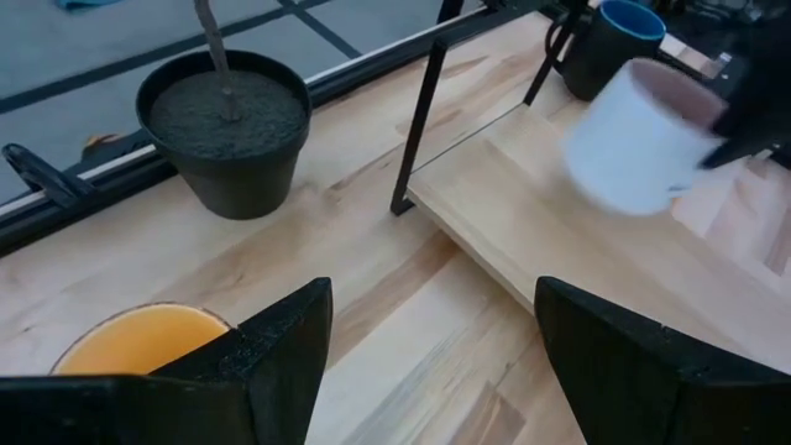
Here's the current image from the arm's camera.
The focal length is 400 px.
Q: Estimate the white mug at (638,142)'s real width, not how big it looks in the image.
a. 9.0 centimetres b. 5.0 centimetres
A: a.
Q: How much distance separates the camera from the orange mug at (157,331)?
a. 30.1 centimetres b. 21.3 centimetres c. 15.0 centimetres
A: b.
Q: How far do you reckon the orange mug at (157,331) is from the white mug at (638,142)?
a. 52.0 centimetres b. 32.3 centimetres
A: b.
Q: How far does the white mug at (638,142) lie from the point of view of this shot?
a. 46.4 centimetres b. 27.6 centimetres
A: b.
